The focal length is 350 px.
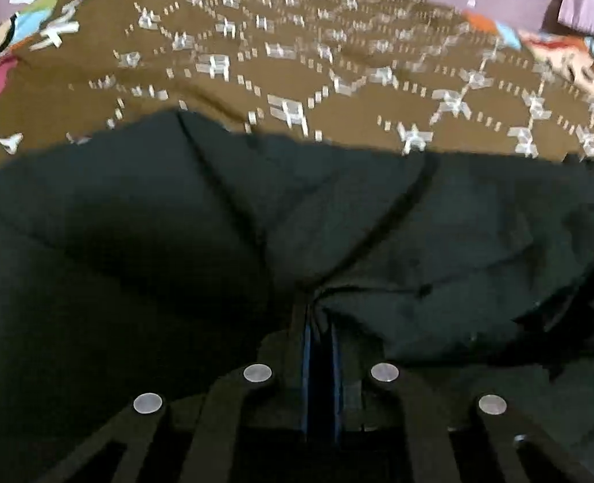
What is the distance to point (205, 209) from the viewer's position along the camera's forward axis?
12.6 centimetres

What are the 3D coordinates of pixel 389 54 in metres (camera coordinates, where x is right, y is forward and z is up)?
(0.108, 0.363, 0.217)

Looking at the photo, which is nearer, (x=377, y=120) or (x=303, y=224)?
(x=303, y=224)

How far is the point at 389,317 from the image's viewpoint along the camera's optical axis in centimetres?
11.7

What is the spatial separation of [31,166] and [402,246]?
0.504 feet

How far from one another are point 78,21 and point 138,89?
304 millimetres

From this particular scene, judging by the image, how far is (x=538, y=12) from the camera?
0.714m

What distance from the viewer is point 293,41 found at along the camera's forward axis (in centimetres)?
39.0

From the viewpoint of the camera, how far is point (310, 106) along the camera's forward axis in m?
0.243

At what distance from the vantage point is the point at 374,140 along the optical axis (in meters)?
0.243

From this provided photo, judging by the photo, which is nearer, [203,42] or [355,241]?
[355,241]

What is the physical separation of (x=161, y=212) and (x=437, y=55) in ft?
1.235

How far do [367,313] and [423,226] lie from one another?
4.8cm

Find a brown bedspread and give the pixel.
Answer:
(314, 57)

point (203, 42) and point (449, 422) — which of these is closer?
point (449, 422)

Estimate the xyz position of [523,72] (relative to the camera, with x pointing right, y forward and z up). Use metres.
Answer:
(0.249, 0.298, 0.182)

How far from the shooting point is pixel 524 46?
0.570 m

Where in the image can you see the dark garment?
(175, 264)

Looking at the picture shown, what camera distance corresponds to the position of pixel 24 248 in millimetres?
98
